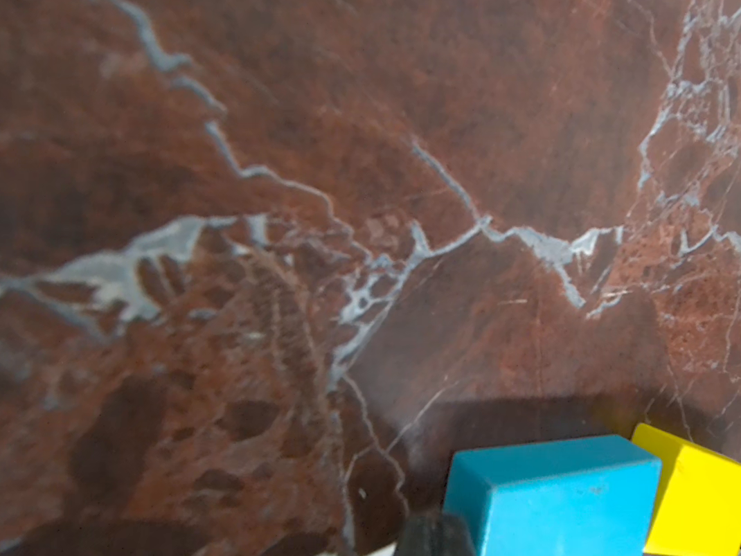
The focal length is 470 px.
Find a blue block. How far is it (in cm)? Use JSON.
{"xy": [555, 504], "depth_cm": 10.1}
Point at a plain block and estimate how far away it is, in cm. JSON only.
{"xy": [708, 487], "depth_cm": 13.8}
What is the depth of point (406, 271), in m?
0.091
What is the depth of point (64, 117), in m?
0.061
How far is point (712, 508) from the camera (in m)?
0.142
